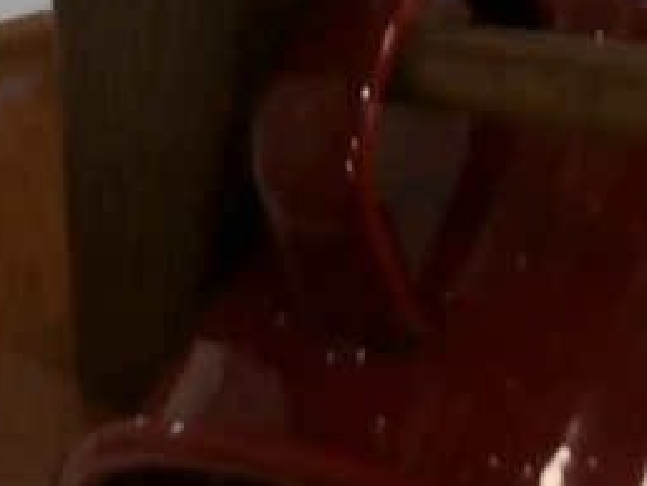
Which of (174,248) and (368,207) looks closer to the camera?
(368,207)

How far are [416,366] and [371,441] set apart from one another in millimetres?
11

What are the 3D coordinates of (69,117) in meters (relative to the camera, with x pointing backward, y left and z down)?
(-0.185, 0.030, -0.015)

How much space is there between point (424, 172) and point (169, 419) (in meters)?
0.043

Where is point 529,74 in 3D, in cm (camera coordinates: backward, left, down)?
(-15.6, -2.1, -1.7)

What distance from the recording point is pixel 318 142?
0.163m

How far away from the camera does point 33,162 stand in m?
0.307

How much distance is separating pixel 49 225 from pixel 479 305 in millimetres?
140

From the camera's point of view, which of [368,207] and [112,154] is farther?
[112,154]

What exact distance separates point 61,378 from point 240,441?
4.75 inches

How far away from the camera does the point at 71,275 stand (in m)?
0.236

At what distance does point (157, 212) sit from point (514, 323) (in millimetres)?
49

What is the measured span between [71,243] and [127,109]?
50mm

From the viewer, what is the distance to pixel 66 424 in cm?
28.5

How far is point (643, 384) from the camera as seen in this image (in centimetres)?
18.1

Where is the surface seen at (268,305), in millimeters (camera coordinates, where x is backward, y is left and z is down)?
(-187, 7, 8)

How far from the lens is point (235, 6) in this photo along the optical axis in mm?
153

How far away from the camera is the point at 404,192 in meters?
0.186

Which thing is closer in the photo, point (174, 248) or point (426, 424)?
point (426, 424)

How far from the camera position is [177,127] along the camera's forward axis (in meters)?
0.176

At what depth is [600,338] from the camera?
0.182 m
